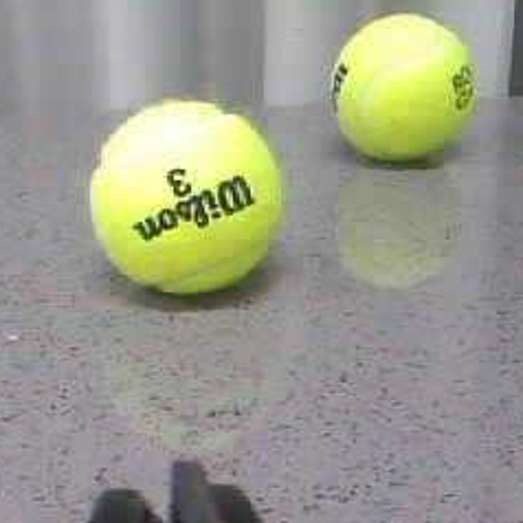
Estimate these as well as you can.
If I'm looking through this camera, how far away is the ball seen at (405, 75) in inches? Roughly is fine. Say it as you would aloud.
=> Nineteen inches.
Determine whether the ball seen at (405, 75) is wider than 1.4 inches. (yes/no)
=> Yes.
